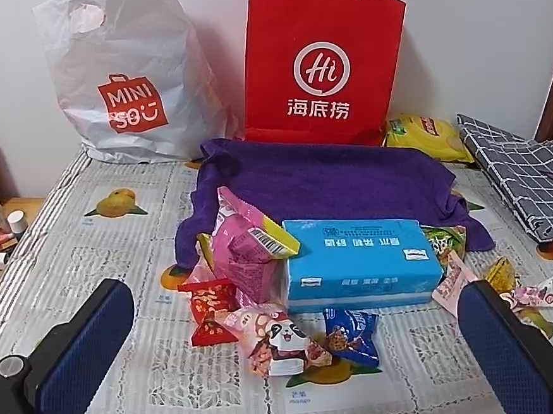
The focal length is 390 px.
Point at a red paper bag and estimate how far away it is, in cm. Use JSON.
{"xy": [323, 62], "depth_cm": 55.9}
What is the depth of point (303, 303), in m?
0.36
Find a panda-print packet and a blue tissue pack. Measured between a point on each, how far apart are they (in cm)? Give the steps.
Panda-print packet: pixel (282, 340), depth ~ 28.4 cm
Blue tissue pack: pixel (361, 261), depth ~ 36.1 cm
Difference in the image plane ~ 8.6 cm
Depth difference = 36.1 - 28.4 = 7.7 cm
Distance = sqrt(difference in the image plane**2 + depth difference**2) = sqrt(8.6**2 + 7.7**2) = 11.5 cm
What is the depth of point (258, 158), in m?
0.60
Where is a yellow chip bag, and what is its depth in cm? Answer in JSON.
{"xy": [427, 138], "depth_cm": 66.4}
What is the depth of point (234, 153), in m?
0.59
